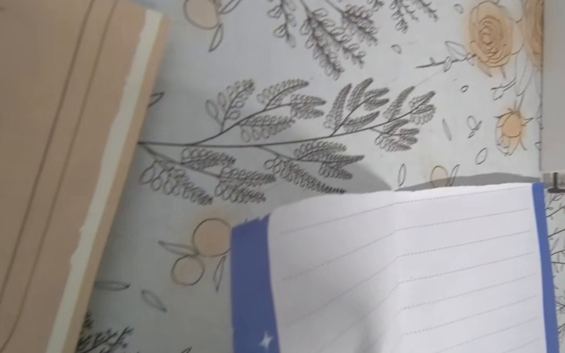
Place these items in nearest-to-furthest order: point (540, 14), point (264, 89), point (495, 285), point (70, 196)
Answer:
point (70, 196) < point (264, 89) < point (495, 285) < point (540, 14)

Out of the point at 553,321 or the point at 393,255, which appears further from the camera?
the point at 553,321

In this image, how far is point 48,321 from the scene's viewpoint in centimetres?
9.2

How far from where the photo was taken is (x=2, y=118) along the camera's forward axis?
9.3 cm

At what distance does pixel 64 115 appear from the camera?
0.319 ft

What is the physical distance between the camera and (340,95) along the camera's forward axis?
12.8cm

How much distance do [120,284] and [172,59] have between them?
0.197ft

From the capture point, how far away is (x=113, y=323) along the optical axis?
0.320 ft

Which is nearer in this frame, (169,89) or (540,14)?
(169,89)

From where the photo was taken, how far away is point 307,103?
0.123 meters

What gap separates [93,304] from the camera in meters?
0.096

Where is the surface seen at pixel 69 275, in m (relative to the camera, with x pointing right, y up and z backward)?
(-0.053, -0.024, -0.094)

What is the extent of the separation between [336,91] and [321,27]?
0.068 ft

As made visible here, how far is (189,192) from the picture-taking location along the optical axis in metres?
0.107

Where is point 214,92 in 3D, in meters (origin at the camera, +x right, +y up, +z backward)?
(-0.020, 0.023, -0.112)

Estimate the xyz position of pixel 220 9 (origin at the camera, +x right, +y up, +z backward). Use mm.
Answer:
(-18, 46, -115)

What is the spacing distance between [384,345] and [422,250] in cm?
3.8

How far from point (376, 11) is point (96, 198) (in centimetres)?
11.1

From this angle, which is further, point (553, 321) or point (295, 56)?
point (553, 321)

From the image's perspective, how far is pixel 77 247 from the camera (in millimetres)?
96

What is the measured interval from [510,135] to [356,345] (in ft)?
0.386

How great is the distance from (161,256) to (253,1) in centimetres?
7.8

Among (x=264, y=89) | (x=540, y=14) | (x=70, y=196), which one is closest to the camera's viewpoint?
(x=70, y=196)
